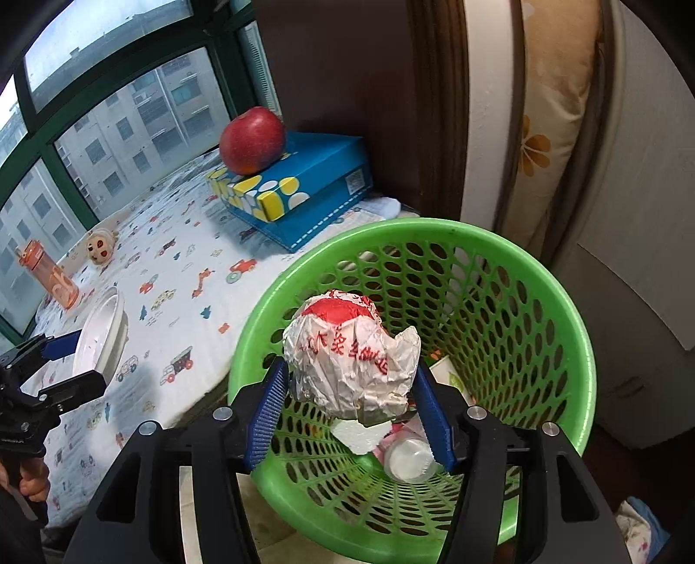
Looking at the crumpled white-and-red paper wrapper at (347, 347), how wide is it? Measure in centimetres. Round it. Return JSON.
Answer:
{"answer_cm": 5}
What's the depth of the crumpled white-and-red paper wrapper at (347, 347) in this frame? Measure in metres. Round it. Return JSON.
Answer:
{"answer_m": 0.09}
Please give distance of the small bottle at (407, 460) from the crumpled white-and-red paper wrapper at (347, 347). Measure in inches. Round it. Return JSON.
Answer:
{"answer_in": 11}
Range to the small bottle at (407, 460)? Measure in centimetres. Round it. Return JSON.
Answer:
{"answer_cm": 28}
